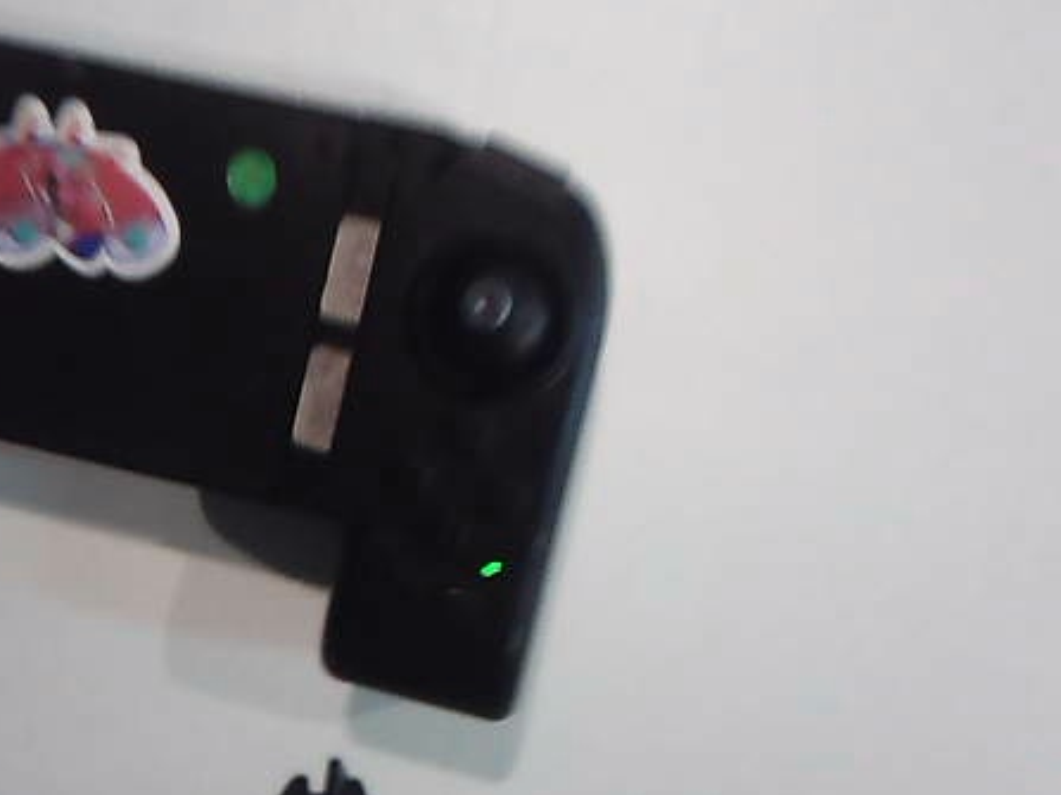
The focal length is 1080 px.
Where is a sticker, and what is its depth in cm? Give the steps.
Position in the image: (58, 188)
Edges: (16, 109), (99, 274)
Span in pixels = sqrt((99 - 16)^2 + (274 - 109)^2) = 185 px
Actual span: about 3.6 cm
Depth = focal length * actual span / span in pixels = 1080 * 3.6 / 185 = 21.0 cm
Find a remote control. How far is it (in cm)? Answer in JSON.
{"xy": [134, 338], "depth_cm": 20.9}
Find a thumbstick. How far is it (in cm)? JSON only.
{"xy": [492, 307], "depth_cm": 18.8}
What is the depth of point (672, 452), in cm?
22.8
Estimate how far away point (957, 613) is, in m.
0.220
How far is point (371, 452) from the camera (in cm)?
19.5
